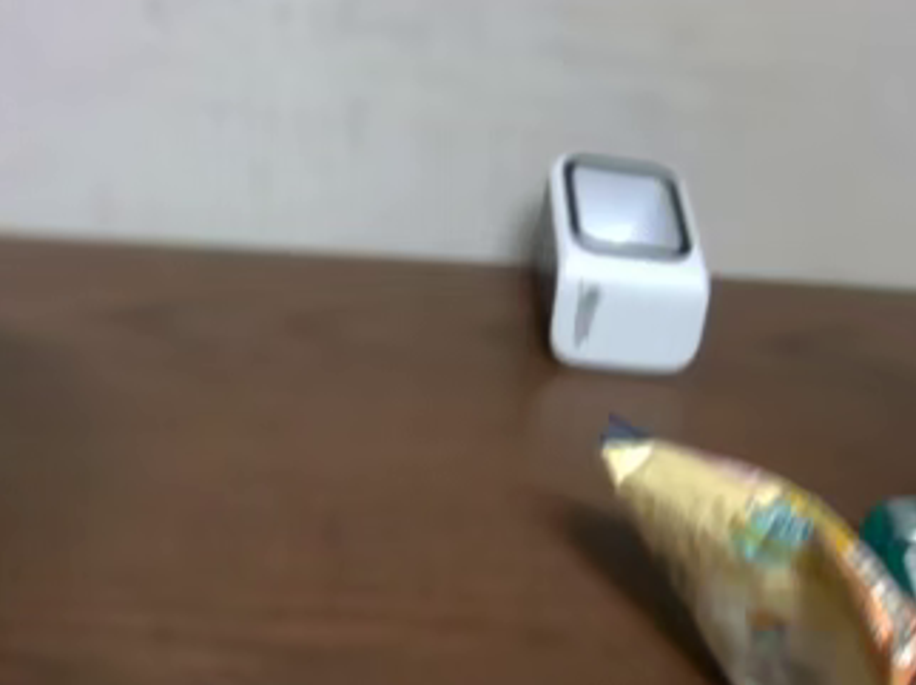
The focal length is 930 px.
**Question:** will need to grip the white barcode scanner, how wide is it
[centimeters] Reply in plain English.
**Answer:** Close to 9.2 centimetres.

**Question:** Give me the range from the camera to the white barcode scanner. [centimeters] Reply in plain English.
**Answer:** Close to 50.6 centimetres.

